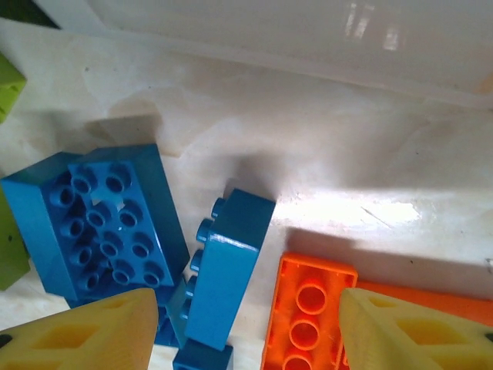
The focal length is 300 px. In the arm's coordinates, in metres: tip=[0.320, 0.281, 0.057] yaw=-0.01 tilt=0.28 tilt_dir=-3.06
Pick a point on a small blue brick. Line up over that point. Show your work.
Small blue brick: at (233, 237)
Going straight down, the gripper lands at: (260, 269)
Gap right in the image ≈ -0.009 m
Gap up in the image ≈ 0.012 m
Image right, in the arm's axes = (cos(yaw), sin(yaw)) = (cos(-0.01), sin(-0.01)) = (1.000, -0.010)
Image up, in the arm's axes = (-sin(yaw), cos(yaw)) = (0.010, 1.000)
Move = gap right · image right + gap up · image up = -0.009 · (1.000, -0.010) + 0.012 · (0.010, 1.000) = (-0.009, 0.012) m
New position = tip + move = (0.320, 0.281) + (-0.009, 0.012) = (0.311, 0.293) m
Length of the move = √((-0.009)² + 0.012²) = 0.015 m
Already lined up (within 0.02 m)? 0.015 < 0.02, so yes
